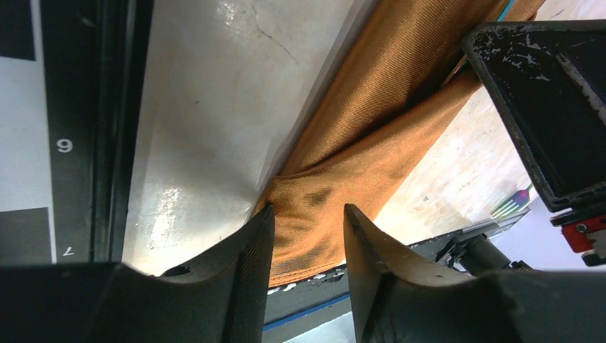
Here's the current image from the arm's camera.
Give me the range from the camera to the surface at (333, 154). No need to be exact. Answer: 13 centimetres
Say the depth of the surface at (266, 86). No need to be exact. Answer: 10 centimetres
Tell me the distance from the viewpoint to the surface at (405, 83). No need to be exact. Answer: 12 centimetres
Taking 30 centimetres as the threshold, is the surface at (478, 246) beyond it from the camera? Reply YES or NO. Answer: YES
